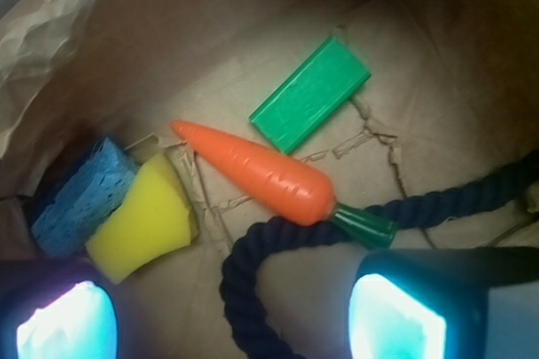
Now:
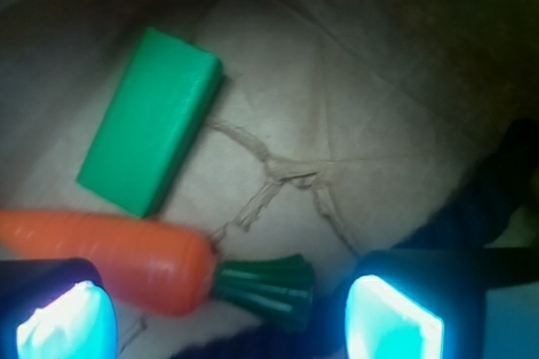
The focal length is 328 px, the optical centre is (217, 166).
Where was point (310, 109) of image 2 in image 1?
[406, 95]
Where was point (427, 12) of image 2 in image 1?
[504, 61]
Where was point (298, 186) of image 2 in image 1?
[381, 141]
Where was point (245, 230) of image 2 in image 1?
[337, 158]
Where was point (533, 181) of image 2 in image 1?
[527, 186]
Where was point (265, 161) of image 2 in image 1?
[366, 119]
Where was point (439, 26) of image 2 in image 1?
[507, 72]
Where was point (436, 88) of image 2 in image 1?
[490, 110]
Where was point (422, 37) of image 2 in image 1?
[495, 75]
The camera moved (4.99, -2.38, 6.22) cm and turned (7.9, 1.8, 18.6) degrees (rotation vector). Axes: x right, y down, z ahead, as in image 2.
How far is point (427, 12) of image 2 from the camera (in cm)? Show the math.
Match in image 1: (504, 61)
Lens distortion: too large to triangulate
Depth ≈ 10.5 cm
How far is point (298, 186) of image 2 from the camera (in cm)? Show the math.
Match in image 1: (381, 141)
Lens distortion: small
Corrected for the turn = (381, 141) rotated by (-7.9, -1.8, -18.6) degrees = (358, 137)
Shift in x = 358 − 298 = 60 px
Pixels from centre = 358 − 217 = 141 px
Depth = (focal length × move right − pixels from centre × move ahead) / shift = (328 × 4.99 − 141 × 6.22) / 60 = (1636.72 − 877.02) / 60 = 759.7 / 60 = 12.7 cm
